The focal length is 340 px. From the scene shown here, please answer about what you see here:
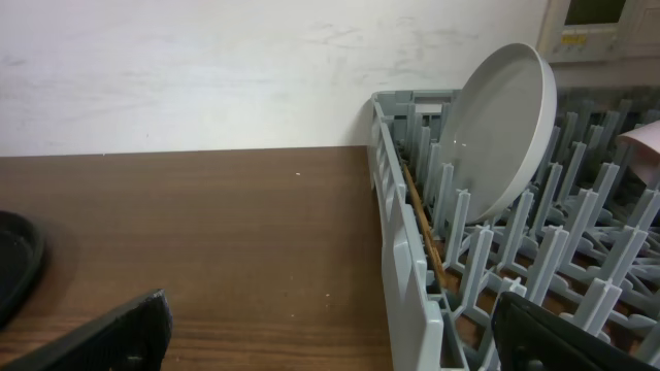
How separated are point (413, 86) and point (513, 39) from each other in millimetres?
169

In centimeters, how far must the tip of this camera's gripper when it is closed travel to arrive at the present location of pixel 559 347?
5.5

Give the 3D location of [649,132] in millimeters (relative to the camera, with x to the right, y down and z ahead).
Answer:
(317, -51, 327)

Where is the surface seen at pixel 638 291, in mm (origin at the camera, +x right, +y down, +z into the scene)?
(276, 95, 294)

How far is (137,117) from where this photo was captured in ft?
1.997

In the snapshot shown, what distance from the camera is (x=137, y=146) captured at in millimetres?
638

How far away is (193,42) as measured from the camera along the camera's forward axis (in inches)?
21.34

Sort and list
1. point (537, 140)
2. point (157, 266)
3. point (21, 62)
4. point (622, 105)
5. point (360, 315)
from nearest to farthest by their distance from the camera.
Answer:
point (537, 140) → point (360, 315) → point (157, 266) → point (622, 105) → point (21, 62)

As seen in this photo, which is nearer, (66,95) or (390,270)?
(390,270)

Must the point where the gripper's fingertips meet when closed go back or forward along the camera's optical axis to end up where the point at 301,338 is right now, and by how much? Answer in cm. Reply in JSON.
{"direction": "forward", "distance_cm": 18.4}

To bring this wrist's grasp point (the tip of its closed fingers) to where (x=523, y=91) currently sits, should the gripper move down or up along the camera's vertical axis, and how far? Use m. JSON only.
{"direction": "up", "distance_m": 0.124}

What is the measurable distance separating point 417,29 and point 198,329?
0.508 metres

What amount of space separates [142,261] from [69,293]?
0.070 meters

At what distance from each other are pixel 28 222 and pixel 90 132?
0.883 ft

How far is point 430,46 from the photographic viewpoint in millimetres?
539

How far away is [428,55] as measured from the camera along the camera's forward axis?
1.791ft

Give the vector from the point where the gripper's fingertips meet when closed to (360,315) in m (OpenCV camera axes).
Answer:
(0.030, 0.082, 0.201)

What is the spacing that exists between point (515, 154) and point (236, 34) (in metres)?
0.445

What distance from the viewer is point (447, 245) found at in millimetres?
331

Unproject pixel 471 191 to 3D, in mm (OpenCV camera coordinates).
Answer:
(156, 8, 359)

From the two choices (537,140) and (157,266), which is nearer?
(537,140)

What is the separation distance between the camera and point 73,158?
0.629 meters

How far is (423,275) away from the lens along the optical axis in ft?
0.644

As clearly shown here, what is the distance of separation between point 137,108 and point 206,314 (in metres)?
0.455

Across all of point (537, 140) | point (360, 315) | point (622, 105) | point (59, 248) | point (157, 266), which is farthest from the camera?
point (622, 105)

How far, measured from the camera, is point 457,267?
33.2 cm
